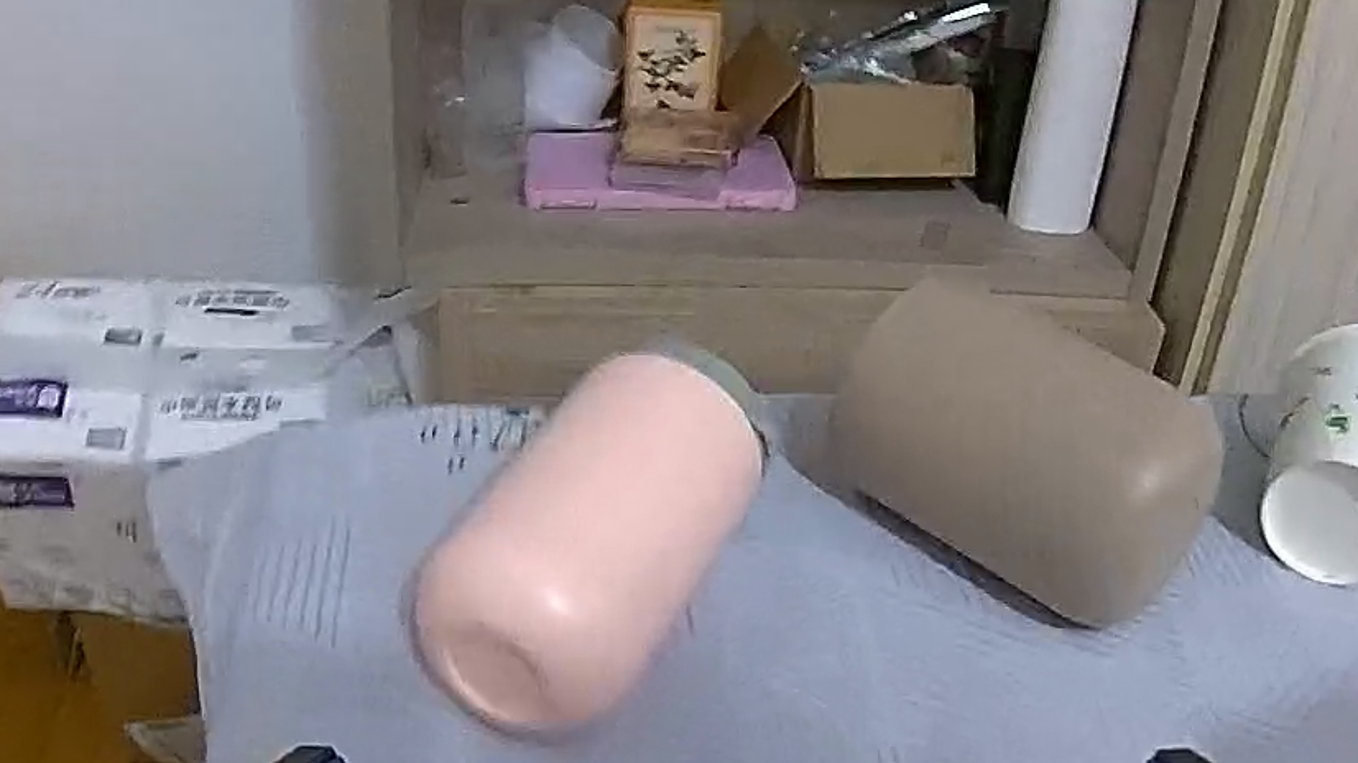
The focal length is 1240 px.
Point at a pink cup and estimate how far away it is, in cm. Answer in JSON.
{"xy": [551, 596], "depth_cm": 28.5}
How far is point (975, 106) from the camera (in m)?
0.80
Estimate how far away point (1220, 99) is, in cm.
67.4
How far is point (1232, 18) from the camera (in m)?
0.65
